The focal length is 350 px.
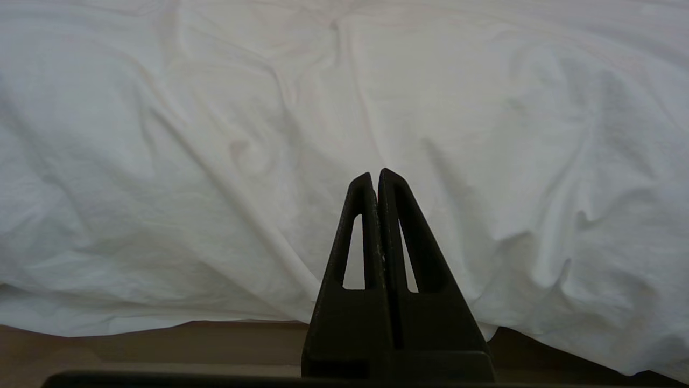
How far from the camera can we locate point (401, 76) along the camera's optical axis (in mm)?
341

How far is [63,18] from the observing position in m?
0.386

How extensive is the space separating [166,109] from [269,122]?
0.289 ft

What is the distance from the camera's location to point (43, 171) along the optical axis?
0.328 m

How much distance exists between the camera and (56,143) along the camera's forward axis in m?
0.314

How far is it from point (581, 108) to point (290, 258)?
0.292m

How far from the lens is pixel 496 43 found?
363 millimetres

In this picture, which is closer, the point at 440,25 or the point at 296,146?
the point at 296,146

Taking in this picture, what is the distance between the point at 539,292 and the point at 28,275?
1.626 ft

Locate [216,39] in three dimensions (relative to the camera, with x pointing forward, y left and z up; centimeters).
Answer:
(41.8, 15.4, 19.0)

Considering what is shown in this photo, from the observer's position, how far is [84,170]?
31.3cm

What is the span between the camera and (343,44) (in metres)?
0.381

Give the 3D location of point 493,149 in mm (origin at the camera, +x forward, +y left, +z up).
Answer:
(304, -129, 43)

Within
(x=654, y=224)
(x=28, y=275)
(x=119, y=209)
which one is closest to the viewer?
(x=654, y=224)

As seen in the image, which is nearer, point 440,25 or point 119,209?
point 119,209

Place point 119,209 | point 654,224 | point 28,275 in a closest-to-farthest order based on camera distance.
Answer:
1. point 654,224
2. point 119,209
3. point 28,275

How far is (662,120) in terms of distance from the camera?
289 millimetres

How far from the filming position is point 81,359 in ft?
2.399

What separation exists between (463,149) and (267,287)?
0.223 m

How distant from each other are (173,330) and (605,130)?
0.706 meters

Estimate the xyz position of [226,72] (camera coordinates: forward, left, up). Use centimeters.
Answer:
(35.2, 11.9, 12.7)

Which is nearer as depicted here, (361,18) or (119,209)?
(119,209)

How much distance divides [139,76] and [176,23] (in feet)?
0.495
